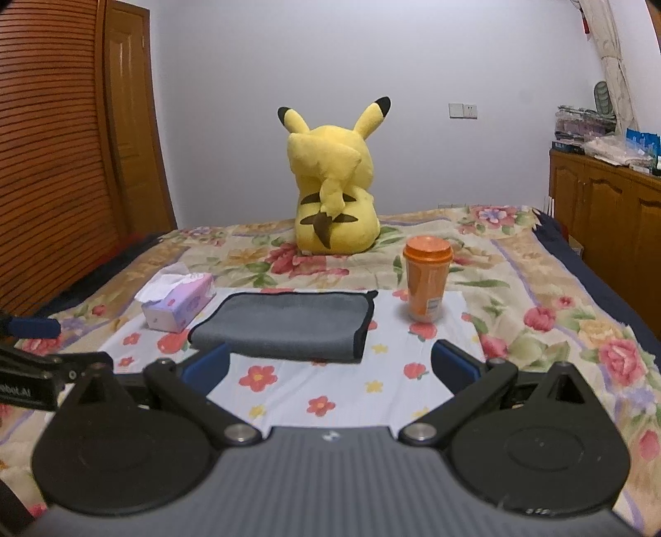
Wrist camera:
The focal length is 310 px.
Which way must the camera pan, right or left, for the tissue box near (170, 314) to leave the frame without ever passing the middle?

right

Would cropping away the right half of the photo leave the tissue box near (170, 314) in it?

yes

